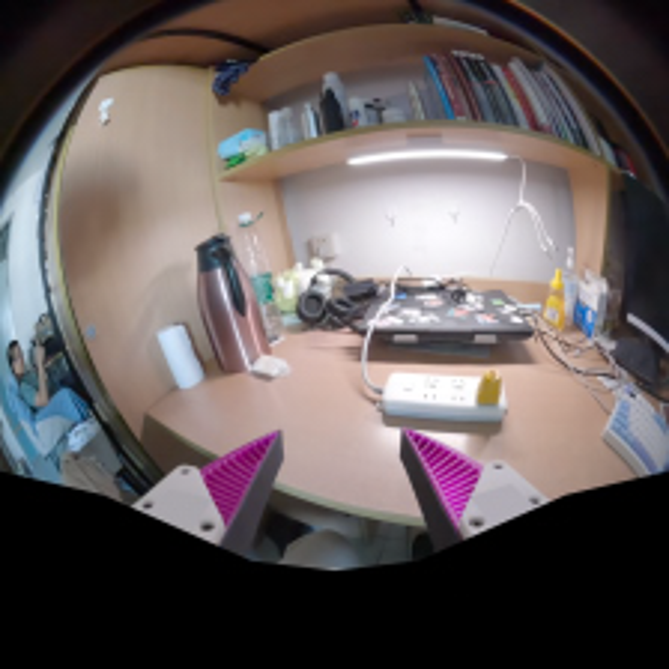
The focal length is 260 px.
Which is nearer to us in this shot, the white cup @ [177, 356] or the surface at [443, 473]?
the surface at [443, 473]
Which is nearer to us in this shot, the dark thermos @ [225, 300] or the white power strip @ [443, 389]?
the white power strip
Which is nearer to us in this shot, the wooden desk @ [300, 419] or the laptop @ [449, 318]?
the wooden desk
